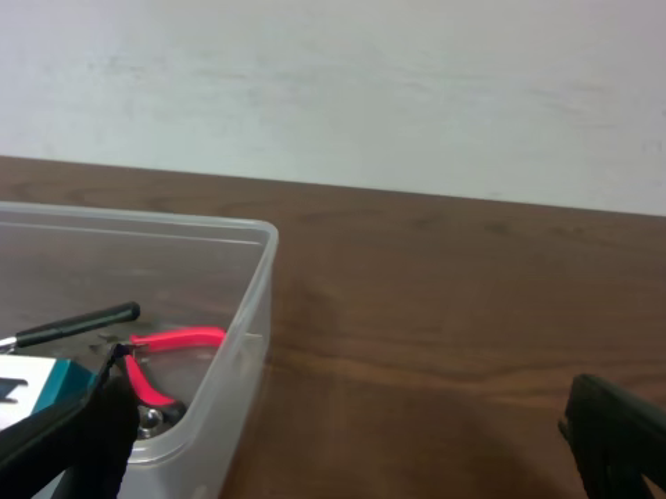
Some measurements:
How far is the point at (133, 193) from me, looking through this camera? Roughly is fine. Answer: About 60 cm.
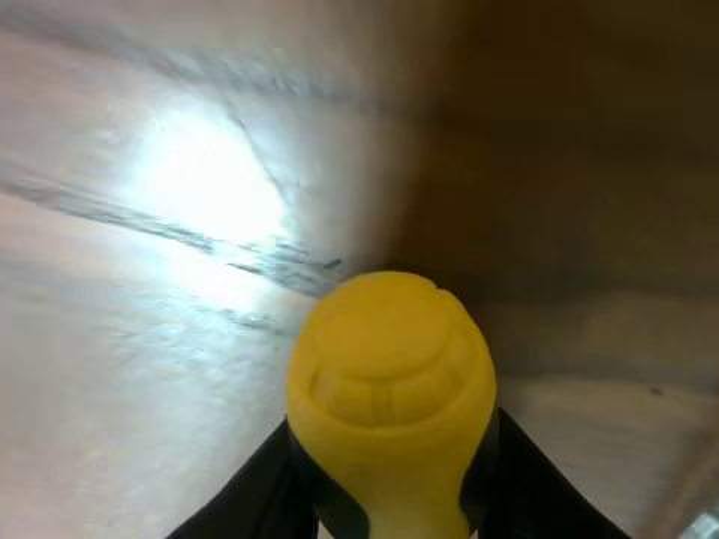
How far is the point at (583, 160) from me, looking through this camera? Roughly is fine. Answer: About 7 cm.
